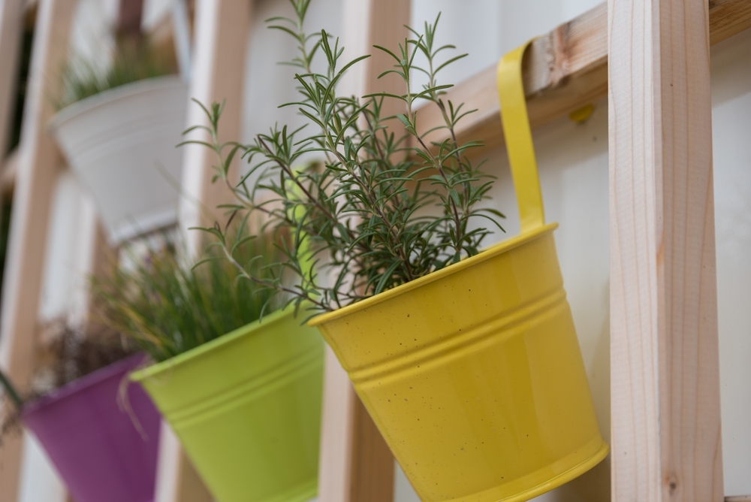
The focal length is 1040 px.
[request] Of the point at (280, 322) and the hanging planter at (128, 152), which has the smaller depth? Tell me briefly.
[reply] Should be the point at (280, 322).
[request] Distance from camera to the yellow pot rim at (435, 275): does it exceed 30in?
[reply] No.
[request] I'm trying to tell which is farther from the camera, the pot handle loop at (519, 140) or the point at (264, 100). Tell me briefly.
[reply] The point at (264, 100).
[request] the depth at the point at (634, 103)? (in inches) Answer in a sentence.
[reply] It's 19.7in away.
